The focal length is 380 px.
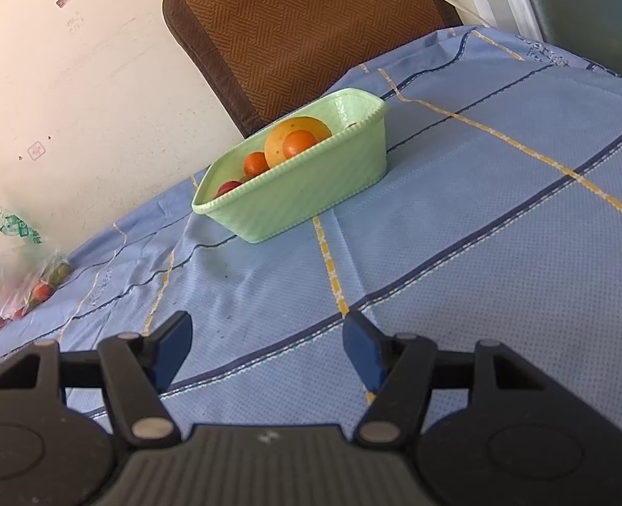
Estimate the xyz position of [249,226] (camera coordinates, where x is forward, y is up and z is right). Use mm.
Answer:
(294, 20, -48)

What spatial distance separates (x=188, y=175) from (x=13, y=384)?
55.5 centimetres

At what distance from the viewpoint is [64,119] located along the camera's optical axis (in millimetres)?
493

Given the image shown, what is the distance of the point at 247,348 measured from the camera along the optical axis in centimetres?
21.2

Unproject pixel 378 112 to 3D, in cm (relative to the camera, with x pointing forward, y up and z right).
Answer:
(25.7, 9.8, 5.0)

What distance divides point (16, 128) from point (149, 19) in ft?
0.987

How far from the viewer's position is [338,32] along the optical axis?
0.473 meters

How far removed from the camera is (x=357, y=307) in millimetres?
199

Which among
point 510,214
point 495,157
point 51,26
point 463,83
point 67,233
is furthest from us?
point 67,233

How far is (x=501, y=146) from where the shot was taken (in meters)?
0.244

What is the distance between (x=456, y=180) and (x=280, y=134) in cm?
15.3

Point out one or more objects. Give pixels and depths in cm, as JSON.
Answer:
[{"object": "pale green basket", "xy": [311, 194], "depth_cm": 28.2}, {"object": "large yellow-orange fruit", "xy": [277, 141], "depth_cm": 31.5}]

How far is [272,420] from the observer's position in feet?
0.553

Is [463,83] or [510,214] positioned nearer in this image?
[510,214]

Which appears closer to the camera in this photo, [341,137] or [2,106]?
[341,137]

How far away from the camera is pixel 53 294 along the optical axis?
0.536 m

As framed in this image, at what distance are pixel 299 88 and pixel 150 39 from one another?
0.758ft

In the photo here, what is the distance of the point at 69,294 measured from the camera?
0.474m
